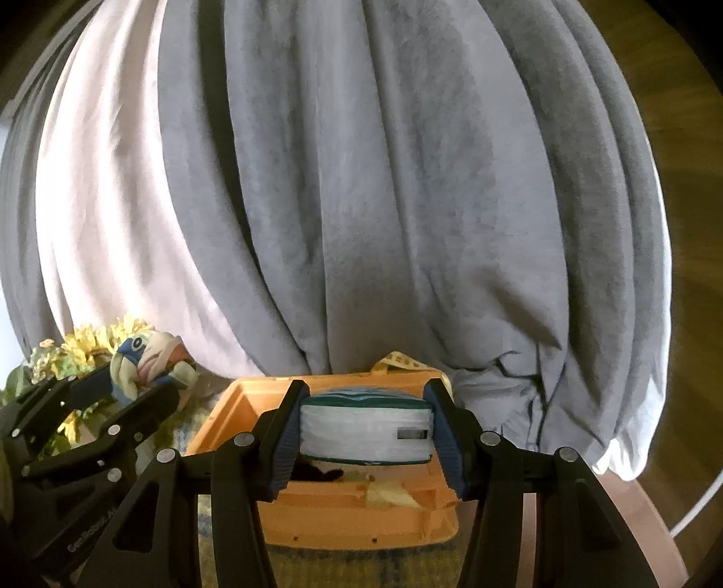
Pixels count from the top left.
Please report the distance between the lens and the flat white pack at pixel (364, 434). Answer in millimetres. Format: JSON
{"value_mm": 96}
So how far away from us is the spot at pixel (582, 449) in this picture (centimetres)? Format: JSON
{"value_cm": 25.3}
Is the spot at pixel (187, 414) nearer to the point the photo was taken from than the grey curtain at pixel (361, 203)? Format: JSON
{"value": false}
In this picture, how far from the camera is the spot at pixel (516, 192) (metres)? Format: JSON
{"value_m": 0.232}
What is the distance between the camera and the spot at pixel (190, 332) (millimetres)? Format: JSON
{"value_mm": 414}
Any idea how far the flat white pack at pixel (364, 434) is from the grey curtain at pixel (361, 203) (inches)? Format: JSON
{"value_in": 9.9}
